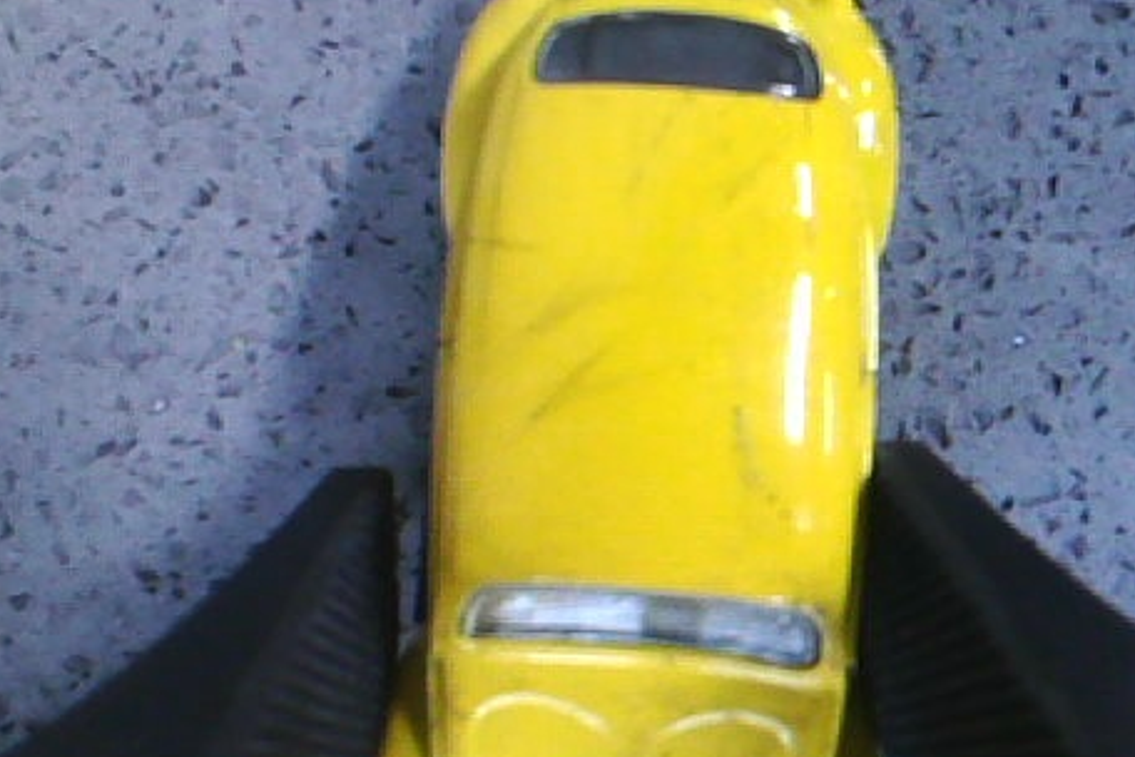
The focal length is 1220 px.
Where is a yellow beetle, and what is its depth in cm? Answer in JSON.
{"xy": [670, 153], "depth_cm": 10.7}
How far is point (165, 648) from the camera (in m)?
0.082
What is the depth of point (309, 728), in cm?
8.8
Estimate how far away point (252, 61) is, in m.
0.153
